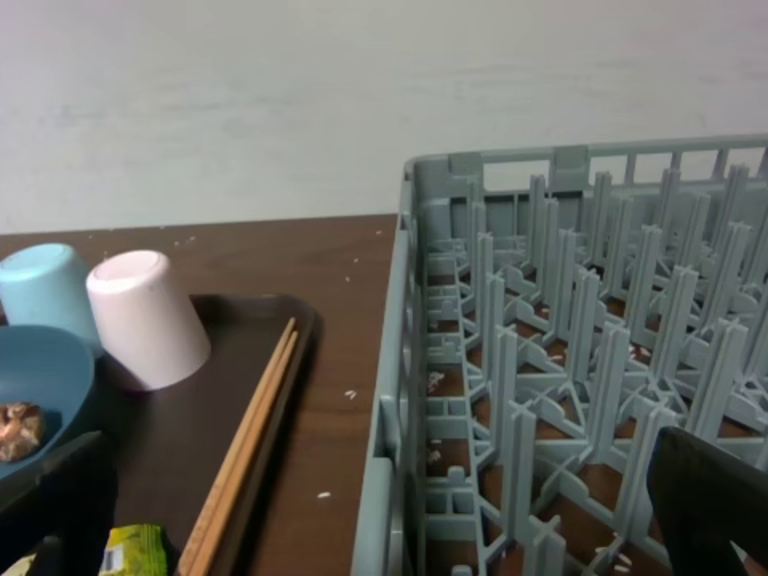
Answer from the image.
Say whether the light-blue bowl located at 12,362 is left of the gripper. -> yes
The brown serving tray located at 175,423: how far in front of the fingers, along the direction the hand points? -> Moving straight along its axis, the tool tip reaches the level of the brown serving tray located at 175,423 after 20.2 cm.
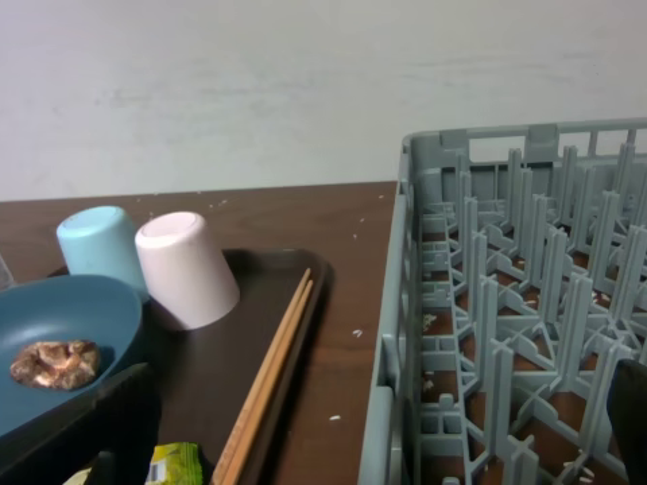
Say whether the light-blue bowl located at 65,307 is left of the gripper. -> yes
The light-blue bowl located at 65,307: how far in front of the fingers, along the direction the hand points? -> Moving straight along its axis, the tool tip reaches the level of the light-blue bowl located at 65,307 after 23.8 cm.
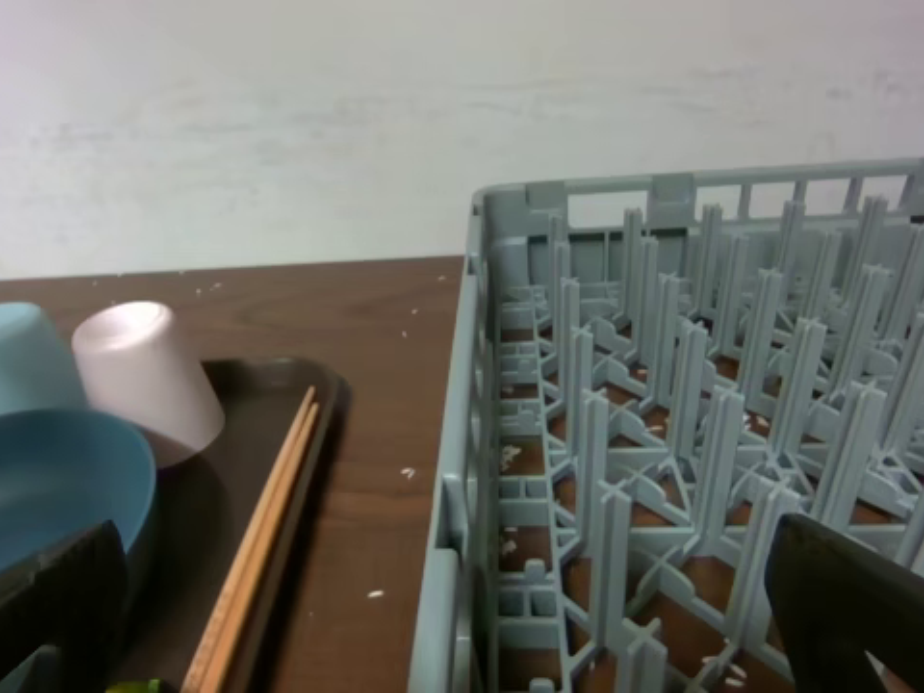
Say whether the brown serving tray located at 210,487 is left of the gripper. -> yes
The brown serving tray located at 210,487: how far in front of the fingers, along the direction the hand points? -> Moving straight along its axis, the tool tip reaches the level of the brown serving tray located at 210,487 after 21.8 cm.
